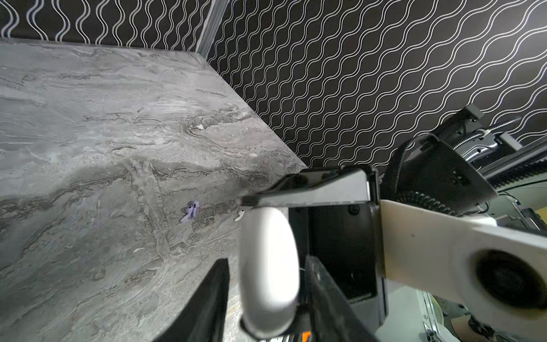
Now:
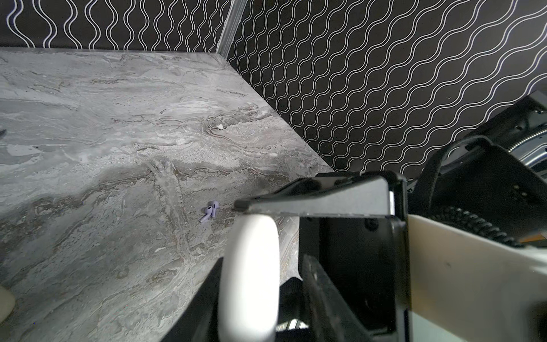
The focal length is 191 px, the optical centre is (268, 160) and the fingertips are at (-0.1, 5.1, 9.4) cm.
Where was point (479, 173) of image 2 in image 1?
[429, 163]
